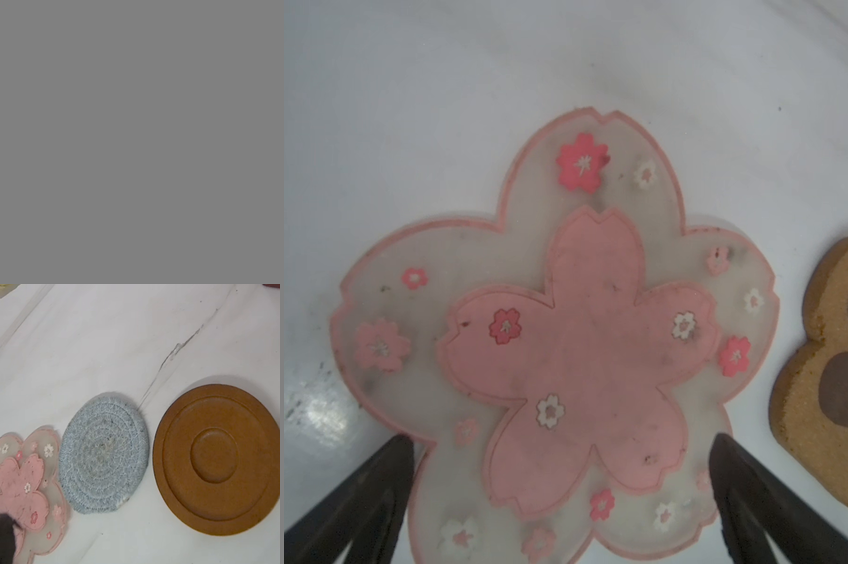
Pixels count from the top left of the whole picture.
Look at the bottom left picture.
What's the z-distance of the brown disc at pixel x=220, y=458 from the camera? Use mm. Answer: Its depth is about 242 millimetres.
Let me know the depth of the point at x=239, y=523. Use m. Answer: Looks like 0.228 metres.
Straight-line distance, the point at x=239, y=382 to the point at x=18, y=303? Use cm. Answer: About 35.4 centimetres.
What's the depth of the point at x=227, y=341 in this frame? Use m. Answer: The point at x=227, y=341 sits about 0.259 metres away.
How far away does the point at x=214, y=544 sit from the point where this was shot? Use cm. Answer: Roughly 24.4 centimetres.
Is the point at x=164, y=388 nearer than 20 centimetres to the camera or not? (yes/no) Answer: no
